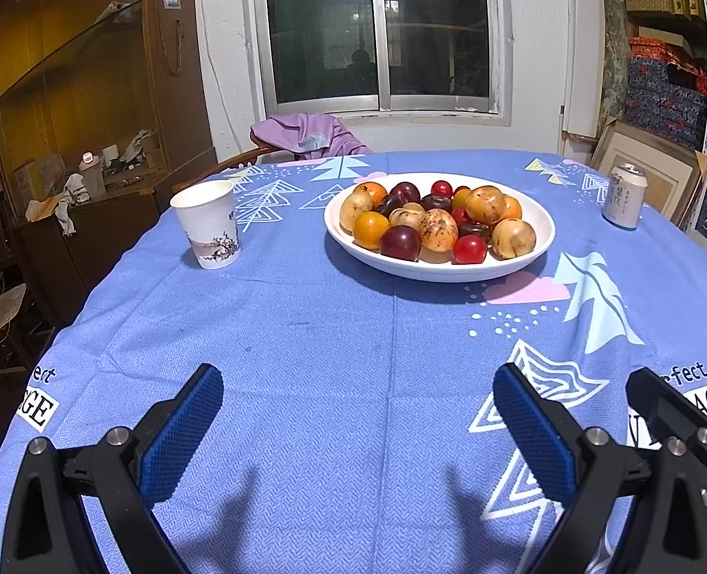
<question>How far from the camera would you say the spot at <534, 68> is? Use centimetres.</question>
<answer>around 109.7 cm</answer>
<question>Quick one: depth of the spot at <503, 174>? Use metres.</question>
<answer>around 0.537 m</answer>
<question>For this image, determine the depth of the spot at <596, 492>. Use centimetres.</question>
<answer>around 4.3 cm</answer>
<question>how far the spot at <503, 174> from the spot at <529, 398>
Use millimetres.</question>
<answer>around 562 mm</answer>
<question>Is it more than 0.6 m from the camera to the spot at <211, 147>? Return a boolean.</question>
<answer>true</answer>
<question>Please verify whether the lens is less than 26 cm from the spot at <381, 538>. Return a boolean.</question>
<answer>true</answer>
